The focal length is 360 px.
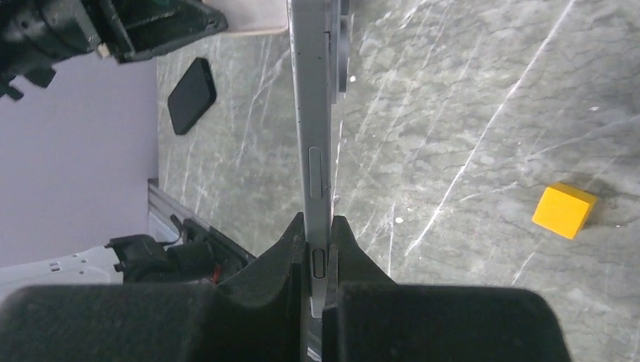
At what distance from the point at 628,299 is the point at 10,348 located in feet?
0.94

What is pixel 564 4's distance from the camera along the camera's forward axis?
217 millimetres

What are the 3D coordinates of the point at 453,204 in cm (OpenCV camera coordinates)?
(10.8, 1.9, 28.9)

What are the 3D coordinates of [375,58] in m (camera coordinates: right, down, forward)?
(0.051, -0.112, 0.327)

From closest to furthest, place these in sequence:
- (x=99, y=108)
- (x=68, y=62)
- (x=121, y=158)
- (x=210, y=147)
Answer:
1. (x=210, y=147)
2. (x=68, y=62)
3. (x=99, y=108)
4. (x=121, y=158)

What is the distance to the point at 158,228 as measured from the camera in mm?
785

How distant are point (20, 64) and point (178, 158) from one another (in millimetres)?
366

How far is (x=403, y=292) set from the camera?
33mm

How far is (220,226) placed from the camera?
588mm

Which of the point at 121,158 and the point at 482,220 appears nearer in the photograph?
the point at 482,220

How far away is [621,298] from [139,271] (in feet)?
1.67

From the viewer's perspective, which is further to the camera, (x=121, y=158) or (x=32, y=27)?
(x=121, y=158)

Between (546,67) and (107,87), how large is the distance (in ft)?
2.41

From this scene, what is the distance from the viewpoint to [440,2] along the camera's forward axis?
0.908 feet

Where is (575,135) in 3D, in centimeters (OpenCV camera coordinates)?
(16.3, -2.9, 22.1)

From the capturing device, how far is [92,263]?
47.1cm

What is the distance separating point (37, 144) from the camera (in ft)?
2.14

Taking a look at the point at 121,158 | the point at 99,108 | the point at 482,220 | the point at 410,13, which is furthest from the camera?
the point at 121,158

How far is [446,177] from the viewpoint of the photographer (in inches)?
11.43

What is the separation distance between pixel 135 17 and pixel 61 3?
5.3cm

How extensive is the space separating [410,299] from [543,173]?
0.25m

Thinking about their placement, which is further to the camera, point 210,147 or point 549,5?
point 210,147

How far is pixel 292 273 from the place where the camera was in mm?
85
